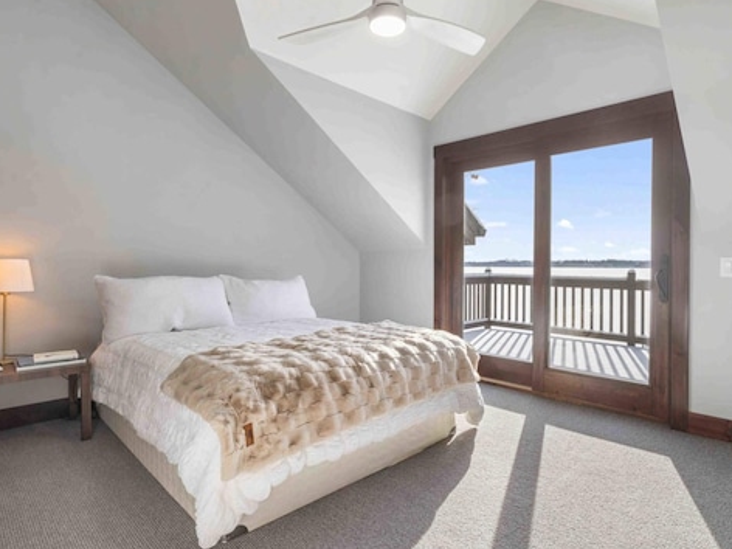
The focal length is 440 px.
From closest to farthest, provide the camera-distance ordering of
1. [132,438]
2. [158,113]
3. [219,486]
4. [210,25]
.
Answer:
1. [219,486]
2. [132,438]
3. [210,25]
4. [158,113]

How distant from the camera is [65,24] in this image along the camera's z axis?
323 centimetres

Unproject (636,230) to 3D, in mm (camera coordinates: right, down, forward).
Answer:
(1976, -317, 3119)

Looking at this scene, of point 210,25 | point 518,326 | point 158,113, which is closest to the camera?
point 210,25

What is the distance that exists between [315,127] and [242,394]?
7.97 ft

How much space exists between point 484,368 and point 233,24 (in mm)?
3338

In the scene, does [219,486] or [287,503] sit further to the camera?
[287,503]

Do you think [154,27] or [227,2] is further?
[154,27]

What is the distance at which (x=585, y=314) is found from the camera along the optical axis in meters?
3.79

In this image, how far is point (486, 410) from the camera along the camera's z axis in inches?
126

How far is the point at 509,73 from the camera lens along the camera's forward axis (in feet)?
12.0

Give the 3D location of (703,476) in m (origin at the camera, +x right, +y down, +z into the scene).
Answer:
(1.73, 1.04, 2.14)

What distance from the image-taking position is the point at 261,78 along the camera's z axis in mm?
3270

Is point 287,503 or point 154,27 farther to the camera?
point 154,27

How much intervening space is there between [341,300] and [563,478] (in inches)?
123

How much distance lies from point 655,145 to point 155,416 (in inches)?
137

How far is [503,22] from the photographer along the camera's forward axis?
355 centimetres

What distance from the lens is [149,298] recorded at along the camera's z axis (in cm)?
299

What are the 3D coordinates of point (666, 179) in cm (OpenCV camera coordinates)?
(205, -64, 292)

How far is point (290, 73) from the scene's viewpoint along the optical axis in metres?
3.27

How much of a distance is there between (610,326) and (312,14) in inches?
134

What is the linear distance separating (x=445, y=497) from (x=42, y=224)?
314 centimetres

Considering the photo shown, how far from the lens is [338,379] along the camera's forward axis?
6.51 feet
